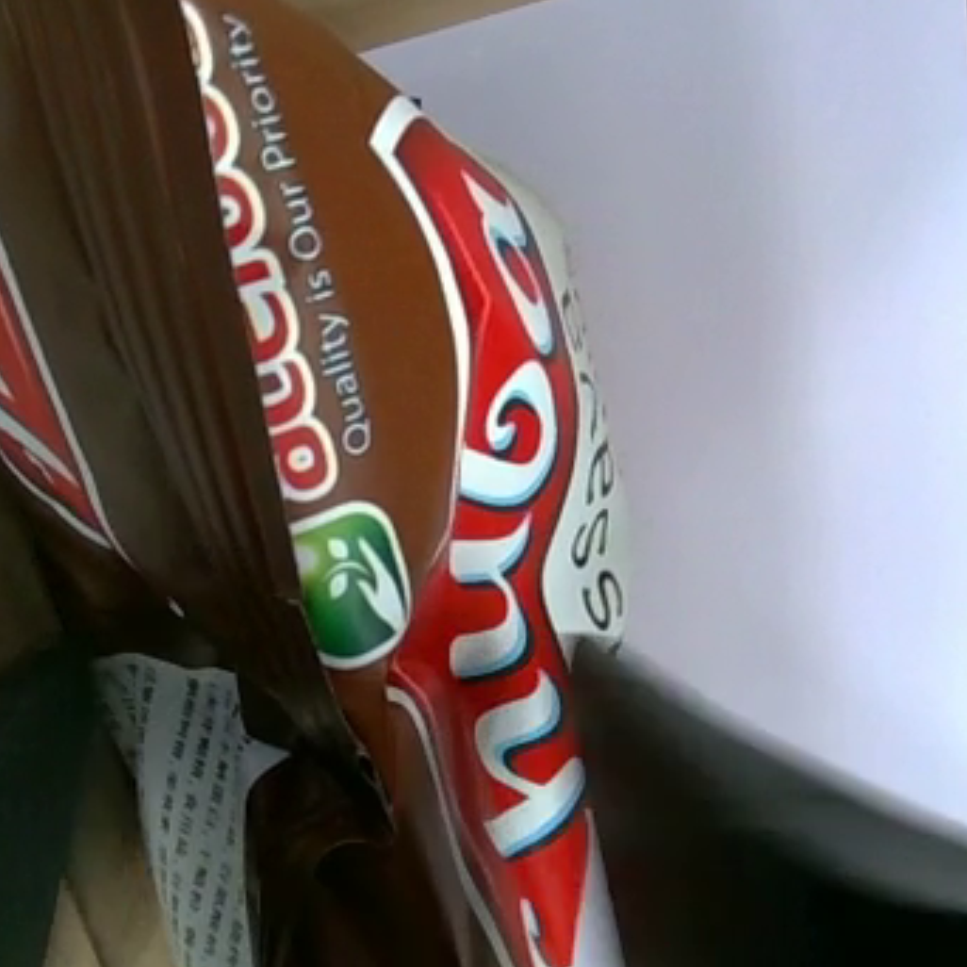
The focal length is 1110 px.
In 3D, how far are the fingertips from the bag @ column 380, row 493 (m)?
Around 0.050 meters.
